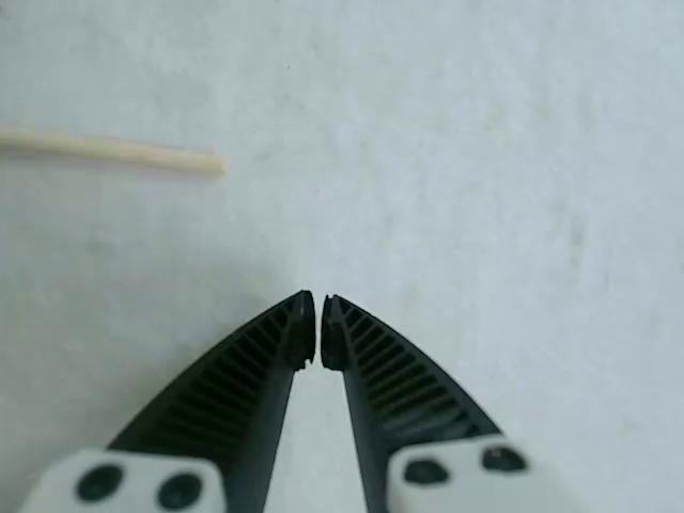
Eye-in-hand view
Determine whether point (x=110, y=190) is positioned at a distance of less than 70 mm from the camera. -> no
What's the length of the vector from point (x=324, y=75) to point (x=79, y=266)? (in mm) Just the number. -> 100
Is point (x=79, y=266) at a shallower depth than point (x=59, y=472)? -> no
Work out how far point (x=324, y=75) is from the camera's viewpoint. (in mm) Just the number. -> 168
I'd like the distance from the camera to point (x=18, y=364). (in mm) Just the number. -> 141
Estimate how far from the lens point (x=237, y=191) is. (in mm) Just the number. -> 158
What is the distance between the camera and point (x=124, y=211)? (in mm) Just the number. -> 149
